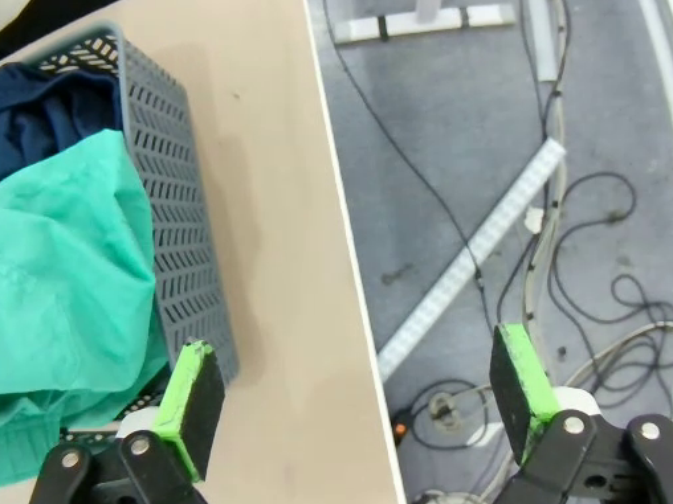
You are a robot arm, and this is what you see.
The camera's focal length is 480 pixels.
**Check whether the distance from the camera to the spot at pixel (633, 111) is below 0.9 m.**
No.

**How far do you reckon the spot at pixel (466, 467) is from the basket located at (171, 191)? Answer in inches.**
Roughly 50.6 in in a straight line.

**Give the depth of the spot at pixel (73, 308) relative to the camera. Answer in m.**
0.229 m from the camera.

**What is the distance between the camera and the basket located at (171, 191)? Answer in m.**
I'd say 0.339 m.

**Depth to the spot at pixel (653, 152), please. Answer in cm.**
It's 115.8 cm away.

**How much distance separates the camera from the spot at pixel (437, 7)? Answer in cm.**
Estimated at 108.6 cm.

